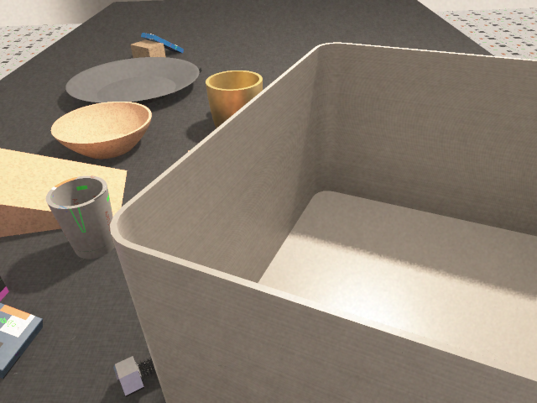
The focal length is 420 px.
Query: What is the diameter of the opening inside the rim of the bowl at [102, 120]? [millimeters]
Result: Roughly 140 mm
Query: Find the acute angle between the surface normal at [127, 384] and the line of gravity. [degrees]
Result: Roughly 60 degrees
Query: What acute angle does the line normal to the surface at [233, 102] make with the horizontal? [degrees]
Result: Roughly 2 degrees
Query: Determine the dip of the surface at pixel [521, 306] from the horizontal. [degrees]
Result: Roughly 0 degrees
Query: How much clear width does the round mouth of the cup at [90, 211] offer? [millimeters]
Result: Roughly 52 mm
